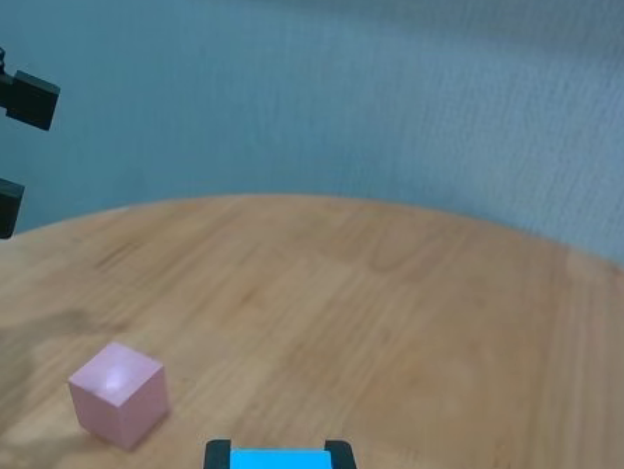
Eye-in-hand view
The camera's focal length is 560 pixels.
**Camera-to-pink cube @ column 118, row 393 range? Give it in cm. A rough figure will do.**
23 centimetres.

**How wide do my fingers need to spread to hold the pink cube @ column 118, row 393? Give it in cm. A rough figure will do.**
5 centimetres.

